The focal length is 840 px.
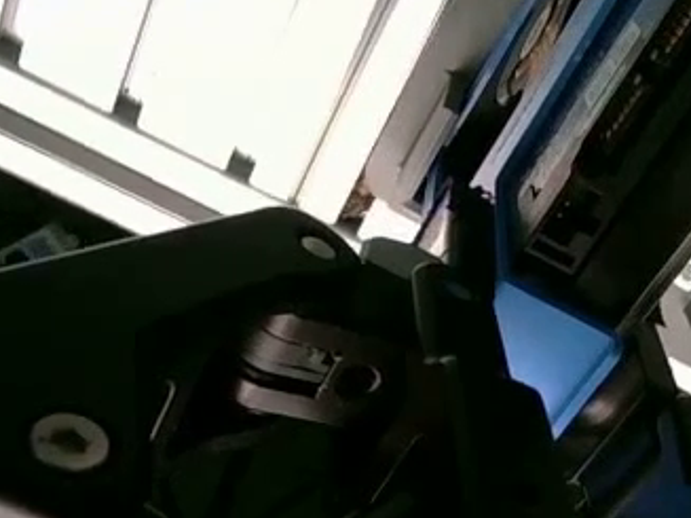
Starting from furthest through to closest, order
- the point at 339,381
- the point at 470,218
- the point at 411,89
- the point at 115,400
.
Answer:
the point at 411,89 → the point at 470,218 → the point at 339,381 → the point at 115,400

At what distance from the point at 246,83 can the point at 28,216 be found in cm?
102.1

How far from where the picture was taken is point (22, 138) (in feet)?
0.957

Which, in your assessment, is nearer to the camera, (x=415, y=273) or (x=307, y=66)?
(x=415, y=273)

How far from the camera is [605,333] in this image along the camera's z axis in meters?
0.120

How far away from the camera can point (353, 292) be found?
113mm

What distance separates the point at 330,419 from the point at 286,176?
0.182 m

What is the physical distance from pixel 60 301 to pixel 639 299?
0.261ft

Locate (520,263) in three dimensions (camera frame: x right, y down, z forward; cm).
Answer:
(2.6, 0.1, 12.5)

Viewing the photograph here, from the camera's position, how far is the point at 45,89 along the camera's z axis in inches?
11.13

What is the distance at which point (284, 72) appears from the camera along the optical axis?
0.880ft

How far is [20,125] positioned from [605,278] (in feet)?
0.743

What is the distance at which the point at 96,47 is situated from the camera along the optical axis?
275mm

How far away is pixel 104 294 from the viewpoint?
89 mm

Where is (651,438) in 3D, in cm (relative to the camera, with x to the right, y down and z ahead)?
(4.4, 2.6, 11.5)

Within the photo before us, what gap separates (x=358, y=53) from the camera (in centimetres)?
26.2

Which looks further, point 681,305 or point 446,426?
point 681,305

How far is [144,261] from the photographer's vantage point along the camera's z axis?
96 mm

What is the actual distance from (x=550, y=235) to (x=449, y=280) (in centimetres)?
1.7

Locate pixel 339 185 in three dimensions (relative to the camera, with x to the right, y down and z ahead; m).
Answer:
(-0.001, -0.024, 0.281)

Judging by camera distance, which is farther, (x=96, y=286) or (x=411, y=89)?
(x=411, y=89)

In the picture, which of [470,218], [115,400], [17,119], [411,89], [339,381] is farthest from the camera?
[17,119]

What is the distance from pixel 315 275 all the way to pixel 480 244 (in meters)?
0.037
